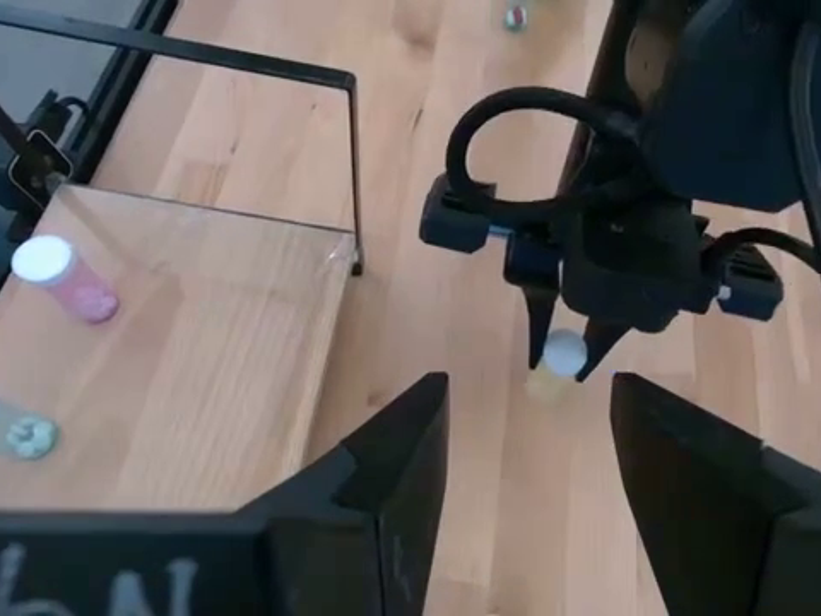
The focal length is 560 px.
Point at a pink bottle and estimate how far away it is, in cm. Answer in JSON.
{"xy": [52, 267], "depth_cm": 27.4}
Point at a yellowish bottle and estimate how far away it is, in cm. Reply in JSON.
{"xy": [561, 365], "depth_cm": 31.8}
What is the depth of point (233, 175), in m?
0.433
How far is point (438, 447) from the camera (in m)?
0.094
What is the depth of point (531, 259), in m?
0.275
